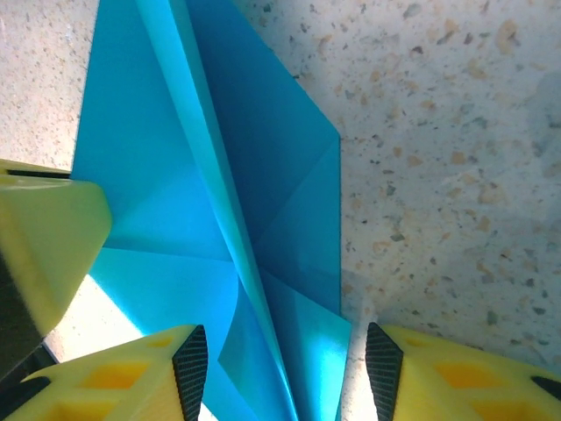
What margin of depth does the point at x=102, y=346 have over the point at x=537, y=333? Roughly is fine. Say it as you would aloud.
seven inches

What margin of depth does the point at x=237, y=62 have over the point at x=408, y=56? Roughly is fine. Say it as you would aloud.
one inch

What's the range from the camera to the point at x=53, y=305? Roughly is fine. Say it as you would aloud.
three inches

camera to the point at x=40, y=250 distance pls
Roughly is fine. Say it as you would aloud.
three inches

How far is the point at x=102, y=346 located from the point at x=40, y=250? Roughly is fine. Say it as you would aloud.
eight inches

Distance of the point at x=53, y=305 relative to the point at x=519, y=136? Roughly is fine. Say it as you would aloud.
four inches

